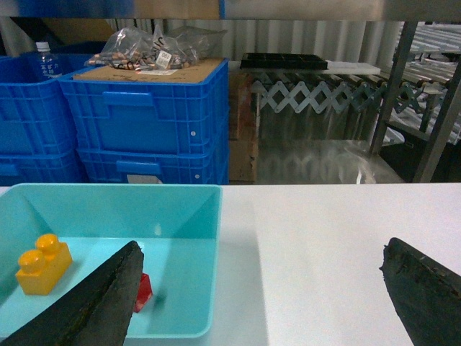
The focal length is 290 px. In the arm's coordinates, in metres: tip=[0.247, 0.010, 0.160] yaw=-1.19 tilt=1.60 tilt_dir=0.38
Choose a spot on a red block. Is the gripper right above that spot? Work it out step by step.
Red block: pixel (145, 292)
Where the gripper would land: below the picture
Error right in the picture ≈ -0.122 m
Error up in the picture ≈ 0.172 m
Picture right, in the arm's axes = (cos(yaw), sin(yaw)) = (cos(-1.19), sin(-1.19)) = (0.372, -0.928)
Picture up, in the arm's axes = (-sin(yaw), cos(yaw)) = (0.928, 0.372)
Move = error right · picture right + error up · picture up = -0.122 · (0.372, -0.928) + 0.172 · (0.928, 0.372) = (0.114, 0.177) m
New position = tip + move = (0.247, 0.010) + (0.114, 0.177) = (0.361, 0.187) m
Length of the move = √(0.114² + 0.177²) = 0.211 m
Lined up (within 0.02 m)? 0.211 ≥ 0.02, so no
